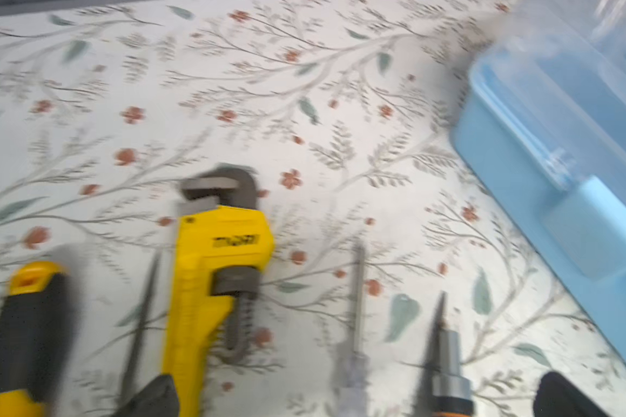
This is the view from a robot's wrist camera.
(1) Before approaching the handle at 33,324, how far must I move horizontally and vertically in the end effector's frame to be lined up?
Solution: Left: 0.169 m, then down: 0.059 m.
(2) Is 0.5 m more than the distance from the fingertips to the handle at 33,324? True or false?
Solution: True.
